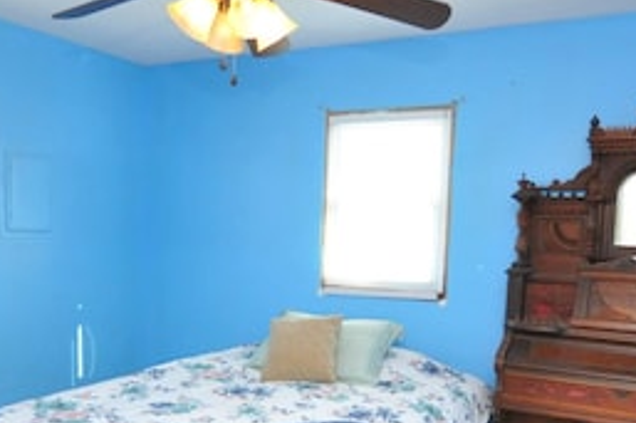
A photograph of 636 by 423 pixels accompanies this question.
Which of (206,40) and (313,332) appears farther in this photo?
(313,332)

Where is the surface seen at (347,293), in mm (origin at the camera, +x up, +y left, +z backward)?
(-518, -181, -3997)

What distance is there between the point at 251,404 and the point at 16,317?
70.0 inches

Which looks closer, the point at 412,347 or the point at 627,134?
the point at 627,134

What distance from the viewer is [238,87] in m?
4.40

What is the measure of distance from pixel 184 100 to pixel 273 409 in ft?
8.36

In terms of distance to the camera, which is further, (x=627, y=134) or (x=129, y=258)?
(x=129, y=258)

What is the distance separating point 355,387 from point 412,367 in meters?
0.43

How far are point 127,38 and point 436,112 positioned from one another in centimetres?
188

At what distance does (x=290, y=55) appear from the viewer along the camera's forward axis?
167 inches

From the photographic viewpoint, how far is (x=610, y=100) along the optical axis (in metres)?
3.39

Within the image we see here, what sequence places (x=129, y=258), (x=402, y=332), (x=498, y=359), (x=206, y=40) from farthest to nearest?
1. (x=129, y=258)
2. (x=402, y=332)
3. (x=498, y=359)
4. (x=206, y=40)

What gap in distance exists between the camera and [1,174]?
375 cm

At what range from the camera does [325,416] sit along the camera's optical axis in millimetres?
2656

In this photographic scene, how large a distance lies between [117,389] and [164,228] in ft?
6.03

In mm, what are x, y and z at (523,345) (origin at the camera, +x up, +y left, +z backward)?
(-685, -1030, -3263)

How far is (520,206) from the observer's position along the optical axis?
3.42m

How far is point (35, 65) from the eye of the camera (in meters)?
3.96

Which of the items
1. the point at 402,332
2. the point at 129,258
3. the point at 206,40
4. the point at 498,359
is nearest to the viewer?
the point at 206,40

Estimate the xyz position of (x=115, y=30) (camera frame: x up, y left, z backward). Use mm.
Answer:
(1002, 1160, -3919)

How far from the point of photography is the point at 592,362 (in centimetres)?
309

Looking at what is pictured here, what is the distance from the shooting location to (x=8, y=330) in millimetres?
3758

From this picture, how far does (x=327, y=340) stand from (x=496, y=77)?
167 centimetres
